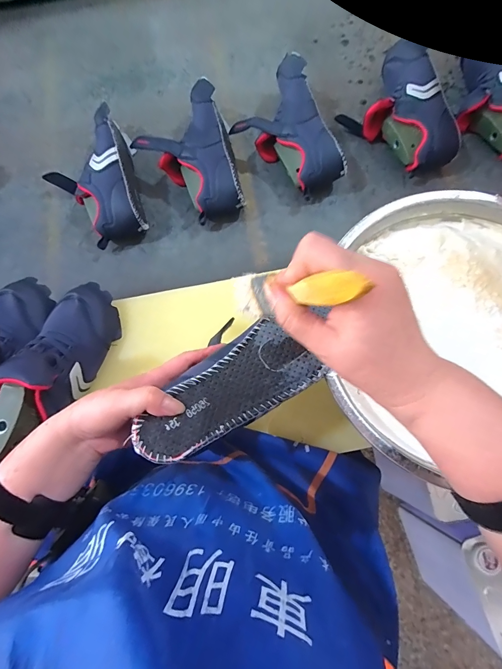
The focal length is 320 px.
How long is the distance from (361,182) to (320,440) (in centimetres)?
45.2

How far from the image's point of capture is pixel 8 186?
0.592 meters

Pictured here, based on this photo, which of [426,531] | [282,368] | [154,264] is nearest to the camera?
[282,368]

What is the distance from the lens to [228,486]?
0.326 meters

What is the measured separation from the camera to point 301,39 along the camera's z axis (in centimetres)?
67.0

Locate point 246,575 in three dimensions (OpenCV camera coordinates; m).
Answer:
(-0.003, 0.159, 0.213)

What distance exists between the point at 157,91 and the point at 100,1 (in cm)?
31.4

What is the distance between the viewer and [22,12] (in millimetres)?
716

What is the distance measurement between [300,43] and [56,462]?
0.858 m

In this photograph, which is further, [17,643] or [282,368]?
[282,368]

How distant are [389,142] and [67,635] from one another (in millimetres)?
724

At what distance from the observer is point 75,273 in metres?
0.542

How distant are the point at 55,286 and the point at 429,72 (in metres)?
0.715

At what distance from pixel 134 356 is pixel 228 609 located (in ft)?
1.108

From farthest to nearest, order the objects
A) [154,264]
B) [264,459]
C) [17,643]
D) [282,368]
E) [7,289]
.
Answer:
[154,264] → [7,289] → [264,459] → [282,368] → [17,643]

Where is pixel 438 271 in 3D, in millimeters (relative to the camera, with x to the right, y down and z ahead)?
(236, -79, 407)

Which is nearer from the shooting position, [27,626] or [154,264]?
[27,626]

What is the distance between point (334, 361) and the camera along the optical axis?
0.218m

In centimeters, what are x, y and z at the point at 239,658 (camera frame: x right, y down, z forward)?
(-0.6, 16.5, 16.4)

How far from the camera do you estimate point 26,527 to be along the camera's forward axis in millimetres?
291

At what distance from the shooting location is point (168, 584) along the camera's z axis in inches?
8.45

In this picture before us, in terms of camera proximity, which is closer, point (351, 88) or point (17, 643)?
point (17, 643)

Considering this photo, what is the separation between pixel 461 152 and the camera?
598mm
